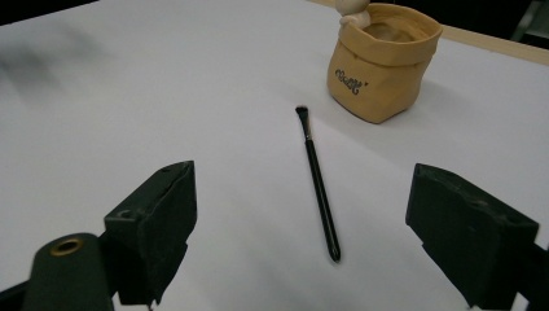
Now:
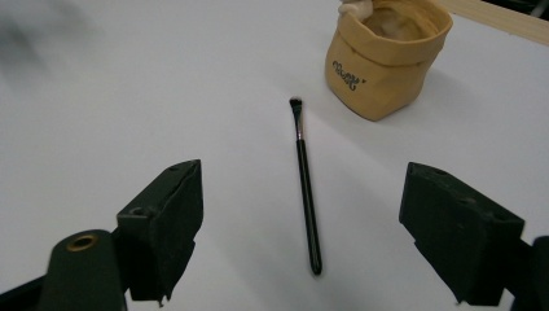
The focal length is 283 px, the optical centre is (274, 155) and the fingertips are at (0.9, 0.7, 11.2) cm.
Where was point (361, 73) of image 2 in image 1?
[364, 76]
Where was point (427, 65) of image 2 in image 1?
[423, 67]
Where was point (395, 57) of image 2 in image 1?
[395, 57]
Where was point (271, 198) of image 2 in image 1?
[283, 194]
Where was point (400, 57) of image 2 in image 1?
[399, 57]
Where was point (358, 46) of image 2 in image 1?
[359, 51]
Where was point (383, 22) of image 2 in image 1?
[379, 36]
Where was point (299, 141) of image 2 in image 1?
[308, 141]
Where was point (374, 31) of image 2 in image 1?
[374, 36]
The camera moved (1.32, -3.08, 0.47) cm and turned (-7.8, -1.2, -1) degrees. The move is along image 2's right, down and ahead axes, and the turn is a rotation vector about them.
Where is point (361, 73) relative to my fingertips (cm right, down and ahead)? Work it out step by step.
Same point in image 1: (364, 76)
Lens distortion: small
With the camera's turn undone = (364, 76) rotated by (7.8, 1.2, 1) degrees = (377, 34)
Shift in y = 34 − 73 = -39 px
Pixels from centre = 34 − 155 = -121 px
Depth = (focal length × move down − pixels from centre × move ahead) / shift = (283 × (-3.08) − (-121) × 0.47) / (-39) = (-871.64 − (-56.87)) / (-39) = -814.77 / (-39) = 20.9 cm
Right of the camera = (x − centre x) × depth / focal length = (361 − 274) × 20.9 / 283 = 6.4 cm
Down from the camera = (y − centre y) × depth / focal length = (73 − 155) × 20.9 / 283 = -6.1 cm
Offset = (right, down, depth) − fingertips = (6.4, -6.1, 20.9) − (0.9, 0.7, 11.2) = (5.5, -6.8, 9.7) cm
Is that point where the fingertips would close? no
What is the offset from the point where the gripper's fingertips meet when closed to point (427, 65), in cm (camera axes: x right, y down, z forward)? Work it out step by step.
Same point in image 1: (423, 67)
Lens distortion: small
With the camera's turn undone = (423, 67) rotated by (7.8, 1.2, 1) degrees = (441, 24)
Shift in y = 24 − 65 = -41 px
Pixels from centre = 24 − 155 = -131 px
Depth = (focal length × move down − pixels from centre × move ahead) / shift = (283 × (-3.08) − (-131) × 0.47) / (-41) = (-871.64 − (-61.57)) / (-41) = -810.07 / (-41) = 19.8 cm
Right of the camera ≈ 10.9 cm
Down from the camera ≈ -6.4 cm
Offset = (right, down, depth) − fingertips = (10.9, -6.4, 19.8) − (0.9, 0.7, 11.2) = (10.0, -7.1, 8.6) cm
Is that point where the fingertips would close? no
